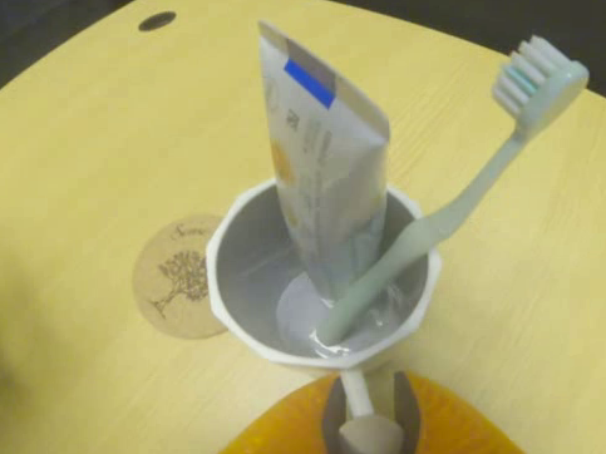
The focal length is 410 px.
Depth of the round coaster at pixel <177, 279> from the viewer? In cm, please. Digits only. 25.5
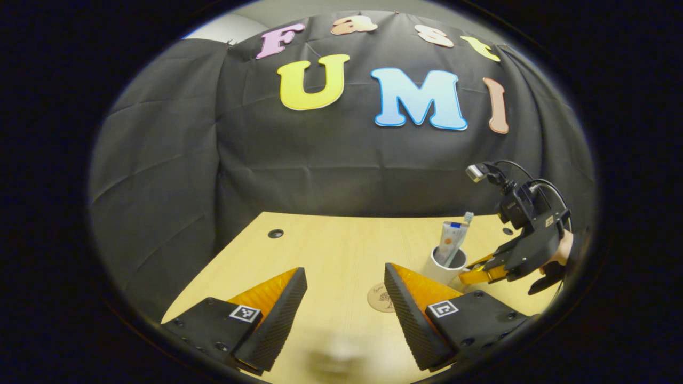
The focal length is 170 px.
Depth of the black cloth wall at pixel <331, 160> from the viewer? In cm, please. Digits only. 64.7
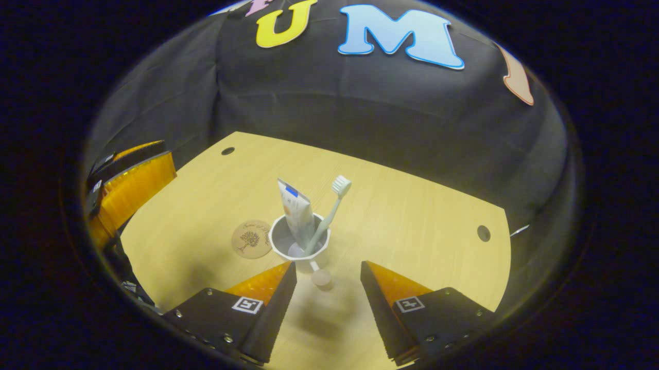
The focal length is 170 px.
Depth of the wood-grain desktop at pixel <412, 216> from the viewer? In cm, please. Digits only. 31.8
